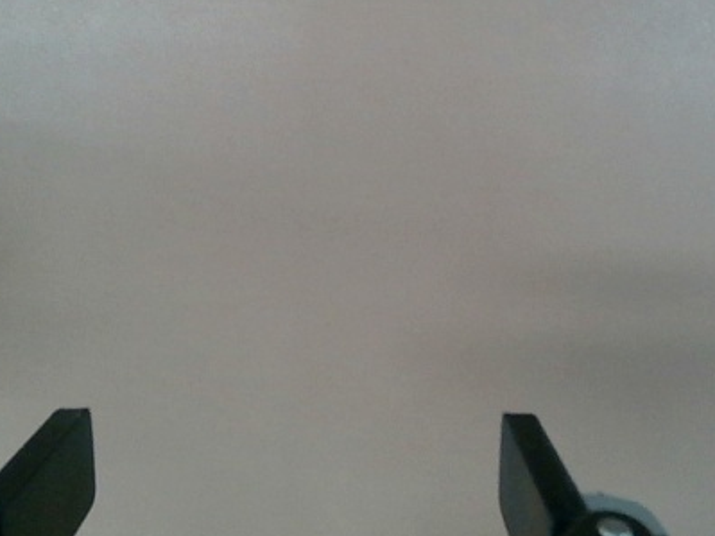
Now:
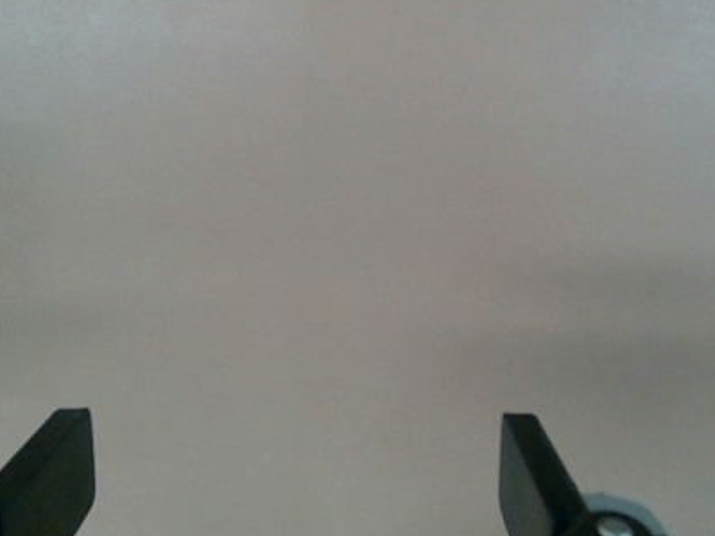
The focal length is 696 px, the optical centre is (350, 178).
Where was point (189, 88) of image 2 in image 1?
[189, 88]
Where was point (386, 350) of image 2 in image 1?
[386, 350]
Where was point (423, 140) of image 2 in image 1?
[423, 140]
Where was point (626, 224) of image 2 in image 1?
[626, 225]
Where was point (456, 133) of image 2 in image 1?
[456, 133]
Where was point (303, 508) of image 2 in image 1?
[303, 508]
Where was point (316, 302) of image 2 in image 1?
[316, 302]
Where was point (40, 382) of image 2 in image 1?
[40, 382]
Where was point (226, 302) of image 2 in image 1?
[226, 302]
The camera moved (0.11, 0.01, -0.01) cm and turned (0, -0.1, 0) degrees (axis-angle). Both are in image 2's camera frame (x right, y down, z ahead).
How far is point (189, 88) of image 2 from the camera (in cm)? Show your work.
In image 1: (189, 88)
Lens distortion: small
Corrected for the turn = (189, 88) rotated by (0, 0.1, 0) degrees = (190, 88)
Shift in x = 190 - 189 = 1 px, too small to triangulate
Depth ~ 58.6 cm
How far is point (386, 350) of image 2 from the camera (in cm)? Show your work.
In image 1: (386, 350)
Lens distortion: small
Corrected for the turn = (386, 350) rotated by (0, 0.1, 0) degrees = (387, 350)
Shift in x = 387 - 386 = 1 px, too small to triangulate
Depth ~ 60.9 cm
